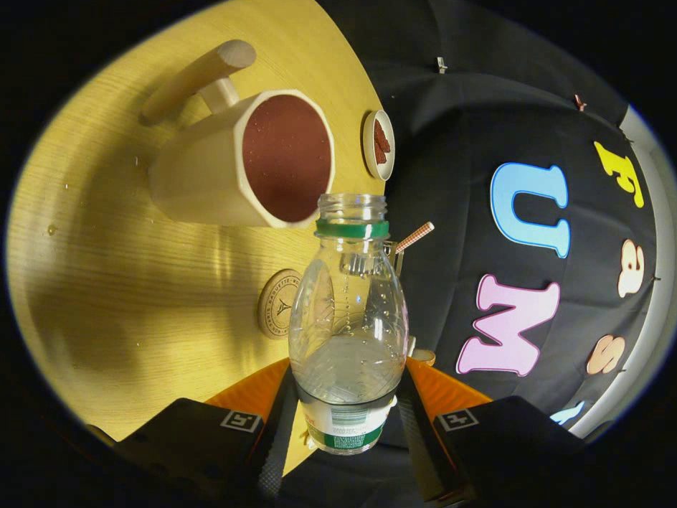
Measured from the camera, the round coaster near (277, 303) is 24.6 cm away.
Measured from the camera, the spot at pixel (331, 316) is 9.5 cm away.
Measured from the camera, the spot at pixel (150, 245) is 12.6 cm away.
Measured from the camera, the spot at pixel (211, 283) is 17.8 cm away.
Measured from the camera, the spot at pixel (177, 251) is 14.8 cm away.
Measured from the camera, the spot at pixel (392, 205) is 68.4 cm away.
